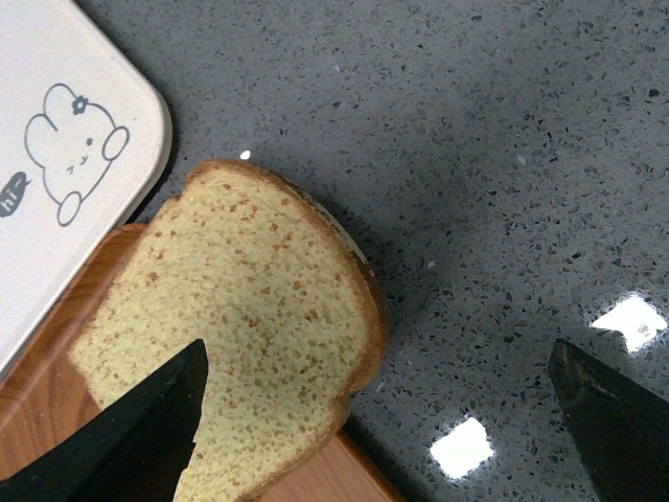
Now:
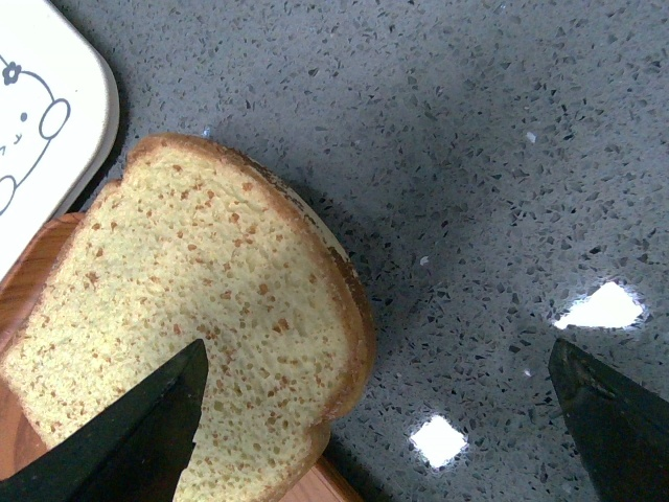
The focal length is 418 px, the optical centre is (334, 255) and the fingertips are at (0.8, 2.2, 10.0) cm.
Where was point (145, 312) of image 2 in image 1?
[198, 305]
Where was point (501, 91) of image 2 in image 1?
[496, 121]
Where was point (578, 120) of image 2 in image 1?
[561, 145]
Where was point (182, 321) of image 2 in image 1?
[229, 312]
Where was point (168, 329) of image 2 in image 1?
[217, 319]
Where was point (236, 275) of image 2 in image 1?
[275, 274]
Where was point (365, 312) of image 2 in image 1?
[380, 304]
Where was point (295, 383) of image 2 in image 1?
[322, 362]
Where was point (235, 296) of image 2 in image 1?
[274, 291]
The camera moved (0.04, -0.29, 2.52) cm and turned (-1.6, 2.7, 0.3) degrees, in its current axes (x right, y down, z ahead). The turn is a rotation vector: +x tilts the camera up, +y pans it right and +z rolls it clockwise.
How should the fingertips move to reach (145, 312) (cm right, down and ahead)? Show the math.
In image 1: (198, 305)
Lens distortion: small
Corrected for the turn = (198, 305) rotated by (1.6, -2.7, -0.3) degrees = (177, 295)
Parallax in x = 177 - 145 = 32 px
Pixels from centre = 177 - 334 = -157 px
Depth = (focal length * move right - pixels from centre * move ahead) / parallax = (418 * 0.04 - (-157) * 2.52) / 32 = (16.72 - (-395.64)) / 32 = 412.36 / 32 = 12.9 cm
Right of the camera = (x - centre x) * depth / focal length = (145 - 334) * 12.9 / 418 = -5.8 cm
Down from the camera = (y - centre y) * depth / focal length = (312 - 255) * 12.9 / 418 = 1.8 cm
From the fingertips = (right, down, depth) - fingertips = (-5.8, 1.8, 12.9) - (0.8, 2.2, 10.0) = (-6.6, -0.4, 2.9) cm
Is that point where the fingertips would close? no
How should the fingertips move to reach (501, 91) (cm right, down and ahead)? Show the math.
In image 1: (496, 121)
Lens distortion: small
Corrected for the turn = (496, 121) rotated by (1.6, -2.7, -0.3) degrees = (474, 110)
Parallax in x = 474 - 501 = -27 px
Pixels from centre = 474 - 334 = 140 px
Depth = (focal length * move right - pixels from centre * move ahead) / parallax = (418 * 0.04 - 140 * 2.52) / (-27) = (16.72 - 352.8) / (-27) = -336.08 / (-27) = 12.4 cm
Right of the camera = (x - centre x) * depth / focal length = (501 - 334) * 12.4 / 418 = 5.0 cm
Down from the camera = (y - centre y) * depth / focal length = (91 - 255) * 12.4 / 418 = -4.9 cm
From the fingertips = (right, down, depth) - fingertips = (5.0, -4.9, 12.4) - (0.8, 2.2, 10.0) = (4.2, -7.1, 2.4) cm
Is that point where the fingertips would close? no
